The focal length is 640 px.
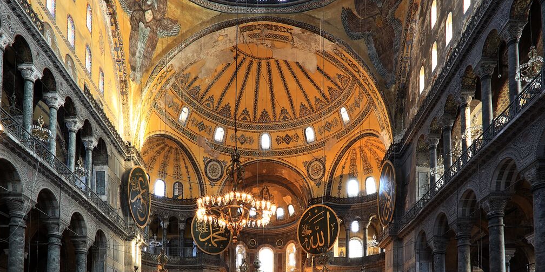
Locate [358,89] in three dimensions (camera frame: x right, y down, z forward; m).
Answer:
(4.10, -2.24, 30.74)

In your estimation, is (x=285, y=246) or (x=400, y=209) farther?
(x=285, y=246)

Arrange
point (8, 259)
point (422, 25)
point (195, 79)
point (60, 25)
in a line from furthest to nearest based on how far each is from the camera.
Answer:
point (195, 79)
point (422, 25)
point (60, 25)
point (8, 259)

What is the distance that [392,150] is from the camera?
26.4 m

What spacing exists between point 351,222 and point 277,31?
11.3 m

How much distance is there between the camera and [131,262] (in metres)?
25.7

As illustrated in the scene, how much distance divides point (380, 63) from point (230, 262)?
625 inches

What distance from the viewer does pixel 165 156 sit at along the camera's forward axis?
1314 inches

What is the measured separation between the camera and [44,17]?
17074 millimetres

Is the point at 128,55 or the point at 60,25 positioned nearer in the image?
the point at 60,25

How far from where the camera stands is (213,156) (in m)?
34.1

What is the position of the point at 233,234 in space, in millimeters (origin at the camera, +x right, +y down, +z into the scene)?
(-1063, 2712, 17508)

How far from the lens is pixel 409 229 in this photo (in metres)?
23.9

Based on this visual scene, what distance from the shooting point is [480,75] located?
54.4 ft

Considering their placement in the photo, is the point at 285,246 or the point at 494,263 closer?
the point at 494,263

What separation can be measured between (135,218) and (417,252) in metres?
10.8

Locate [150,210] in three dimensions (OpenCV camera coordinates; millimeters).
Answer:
(-5656, 3448, 29527)

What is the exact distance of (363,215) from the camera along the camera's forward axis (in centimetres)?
3386

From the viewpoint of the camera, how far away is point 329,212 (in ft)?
83.8

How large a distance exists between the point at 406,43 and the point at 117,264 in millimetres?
14068

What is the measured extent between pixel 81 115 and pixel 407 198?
41.7 feet

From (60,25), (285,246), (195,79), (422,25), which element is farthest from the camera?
(285,246)

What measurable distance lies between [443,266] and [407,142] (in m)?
6.27
